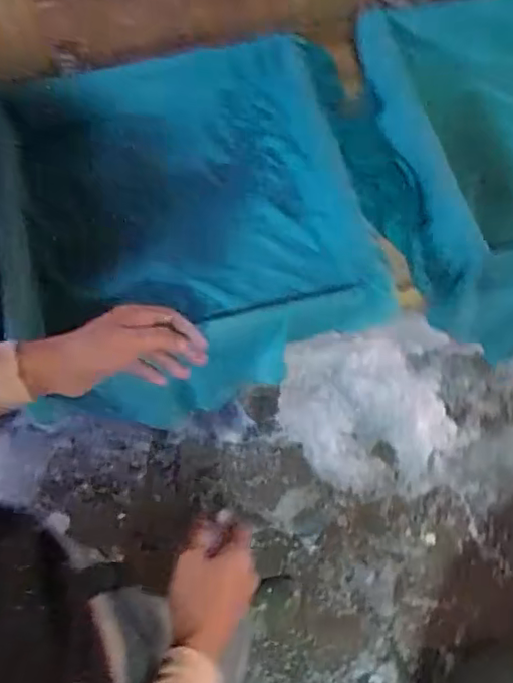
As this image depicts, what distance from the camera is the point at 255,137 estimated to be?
37.59 inches

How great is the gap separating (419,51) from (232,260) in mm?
487

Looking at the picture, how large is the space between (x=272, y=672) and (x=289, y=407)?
60.0cm

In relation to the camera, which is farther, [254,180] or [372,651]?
[372,651]

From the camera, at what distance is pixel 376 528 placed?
4.635 feet

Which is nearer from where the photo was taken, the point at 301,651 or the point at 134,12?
the point at 134,12

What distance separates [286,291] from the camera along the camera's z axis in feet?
2.858

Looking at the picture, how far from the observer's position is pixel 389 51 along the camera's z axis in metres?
1.027

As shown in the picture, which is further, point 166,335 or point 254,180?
point 254,180

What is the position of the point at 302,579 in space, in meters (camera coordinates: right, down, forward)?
(0.108, 0.554, 1.379)

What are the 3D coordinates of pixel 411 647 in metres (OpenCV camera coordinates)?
(0.343, 0.678, 1.309)

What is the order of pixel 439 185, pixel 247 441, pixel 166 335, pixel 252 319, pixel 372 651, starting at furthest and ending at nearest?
1. pixel 247 441
2. pixel 372 651
3. pixel 439 185
4. pixel 252 319
5. pixel 166 335

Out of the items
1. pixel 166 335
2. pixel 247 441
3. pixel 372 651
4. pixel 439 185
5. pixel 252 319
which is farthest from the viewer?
pixel 247 441

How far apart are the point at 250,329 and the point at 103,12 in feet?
1.786

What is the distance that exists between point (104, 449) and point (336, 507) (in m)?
0.593

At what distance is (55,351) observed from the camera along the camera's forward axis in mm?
521

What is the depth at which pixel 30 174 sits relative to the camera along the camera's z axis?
1002mm

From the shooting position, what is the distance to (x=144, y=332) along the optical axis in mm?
548

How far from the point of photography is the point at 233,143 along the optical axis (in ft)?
3.151

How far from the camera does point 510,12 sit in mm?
972

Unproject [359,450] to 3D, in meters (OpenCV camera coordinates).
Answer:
(0.257, 0.271, 1.479)

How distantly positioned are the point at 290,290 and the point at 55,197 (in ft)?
1.461

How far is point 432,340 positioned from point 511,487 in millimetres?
413
